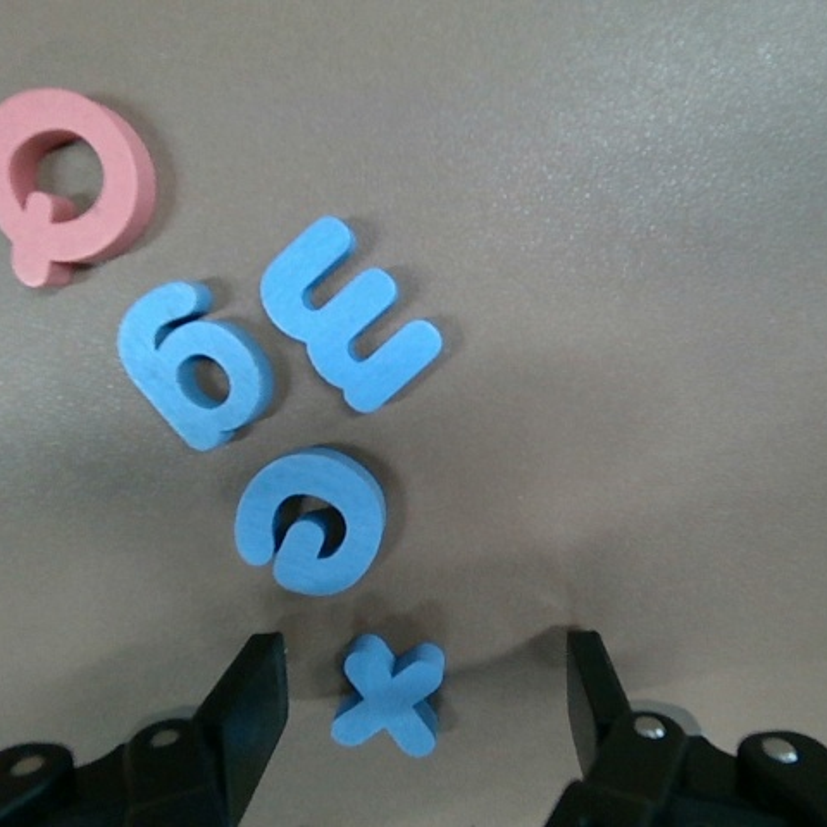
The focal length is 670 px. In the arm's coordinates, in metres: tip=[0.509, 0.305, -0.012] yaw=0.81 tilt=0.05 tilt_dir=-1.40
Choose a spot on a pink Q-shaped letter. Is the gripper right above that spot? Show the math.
Pink Q-shaped letter: at (35, 121)
Spot straight below the gripper: (425, 658)
Error right in the image ~ -0.072 m
Error up in the image ~ 0.122 m
Image right, in the arm's axes = (cos(yaw), sin(yaw)) = (cos(0.81), sin(0.81)) = (0.689, 0.724)
Image up, in the arm's axes = (-sin(yaw), cos(yaw)) = (-0.724, 0.689)
Move = error right * image right + error up * image up = -0.072 * (0.689, 0.724) + 0.122 * (-0.724, 0.689) = (-0.138, 0.032) m
Goal = tip + move = (0.509, 0.305) + (-0.138, 0.032) = (0.371, 0.337) m
Length of the move = sqrt((-0.138)**2 + 0.032**2) = 0.142 m
Lined up (within 0.02 m)? 0.142 >= 0.02, so no
